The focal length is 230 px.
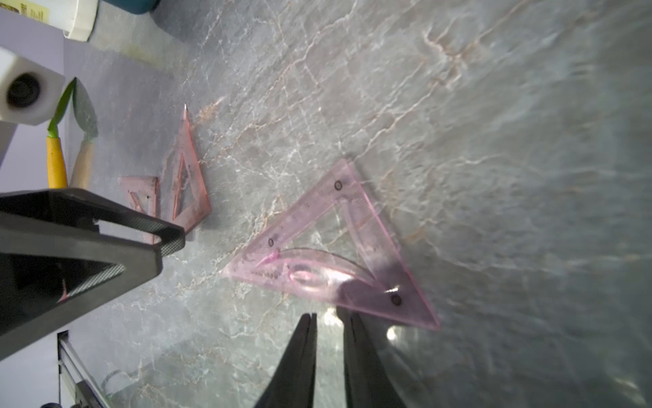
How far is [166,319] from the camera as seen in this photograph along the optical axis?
7.95 inches

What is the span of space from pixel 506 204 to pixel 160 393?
299 mm

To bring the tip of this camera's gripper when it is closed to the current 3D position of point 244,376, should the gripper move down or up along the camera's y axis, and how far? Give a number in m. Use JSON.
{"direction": "down", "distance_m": 0.052}

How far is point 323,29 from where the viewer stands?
10.8cm

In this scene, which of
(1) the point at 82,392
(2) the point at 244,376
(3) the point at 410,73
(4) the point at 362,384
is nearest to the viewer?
(4) the point at 362,384

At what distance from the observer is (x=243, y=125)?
5.55 inches

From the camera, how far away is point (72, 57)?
41.5 centimetres

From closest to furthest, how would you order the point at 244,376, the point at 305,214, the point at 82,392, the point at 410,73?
the point at 410,73, the point at 305,214, the point at 244,376, the point at 82,392

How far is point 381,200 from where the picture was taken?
0.305ft

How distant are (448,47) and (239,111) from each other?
11.7 cm

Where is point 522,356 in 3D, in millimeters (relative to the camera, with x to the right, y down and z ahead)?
(59, 44, 69)

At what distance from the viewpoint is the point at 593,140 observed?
0.06m

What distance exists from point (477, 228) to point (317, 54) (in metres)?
0.10

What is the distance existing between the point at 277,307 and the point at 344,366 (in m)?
0.04

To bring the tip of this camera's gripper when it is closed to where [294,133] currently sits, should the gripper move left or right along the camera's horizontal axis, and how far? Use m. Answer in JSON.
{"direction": "left", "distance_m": 0.018}

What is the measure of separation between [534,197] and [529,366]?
0.153 ft

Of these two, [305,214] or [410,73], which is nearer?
[410,73]

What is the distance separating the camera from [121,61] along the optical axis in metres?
0.27

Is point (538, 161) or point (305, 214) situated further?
point (305, 214)

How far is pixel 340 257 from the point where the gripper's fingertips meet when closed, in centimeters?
2.8

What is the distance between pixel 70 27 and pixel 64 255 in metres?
0.41

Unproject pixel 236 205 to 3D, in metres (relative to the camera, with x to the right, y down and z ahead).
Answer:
(-0.057, 0.004, 0.145)

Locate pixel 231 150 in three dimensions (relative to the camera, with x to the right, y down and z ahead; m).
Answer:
(-0.062, -0.029, 0.148)

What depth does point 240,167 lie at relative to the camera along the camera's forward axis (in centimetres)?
14.3

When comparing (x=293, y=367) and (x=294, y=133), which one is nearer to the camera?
(x=293, y=367)

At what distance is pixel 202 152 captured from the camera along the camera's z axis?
0.17 meters

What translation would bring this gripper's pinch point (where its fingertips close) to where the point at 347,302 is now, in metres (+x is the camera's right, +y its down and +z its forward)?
(0.008, -0.008, 0.006)
